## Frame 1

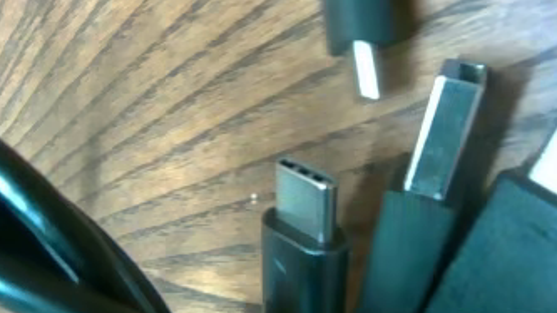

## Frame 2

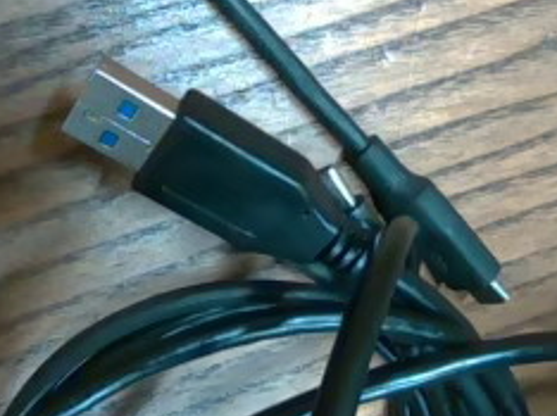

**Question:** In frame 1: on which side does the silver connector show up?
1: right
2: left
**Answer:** 1

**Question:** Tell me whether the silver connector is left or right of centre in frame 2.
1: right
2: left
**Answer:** 2

